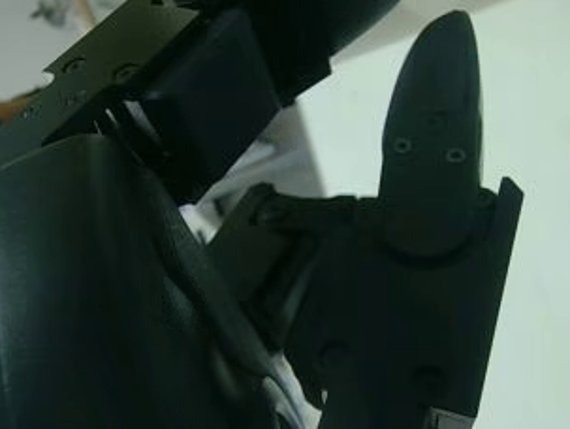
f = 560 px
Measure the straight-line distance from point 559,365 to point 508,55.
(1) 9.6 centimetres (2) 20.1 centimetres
2
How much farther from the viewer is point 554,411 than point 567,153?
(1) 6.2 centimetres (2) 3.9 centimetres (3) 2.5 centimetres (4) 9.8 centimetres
4
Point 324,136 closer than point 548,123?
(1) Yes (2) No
2
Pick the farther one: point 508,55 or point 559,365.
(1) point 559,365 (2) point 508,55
1
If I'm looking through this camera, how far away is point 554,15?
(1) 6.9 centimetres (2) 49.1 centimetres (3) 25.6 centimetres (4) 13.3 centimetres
3
